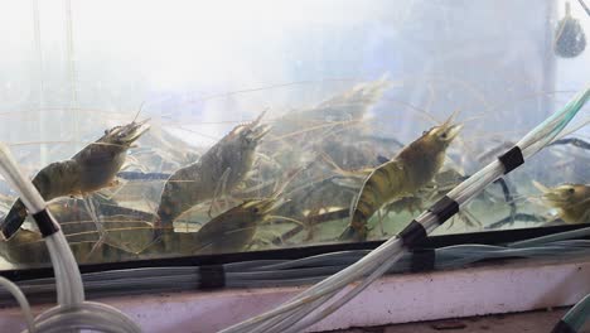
What depth would a depth sensor at the camera report for the large prawn located at (400, 175)? (Unit: millimeters) Leave out the unit.
=> 578
The spot at pixel (580, 28) is how far from the camera? (Unit: millimeters) Leave out the unit.
=> 603
From the camera, how far is the spot at pixel (453, 266)? (Unit: millimeters) Leave out the unit.
=> 535
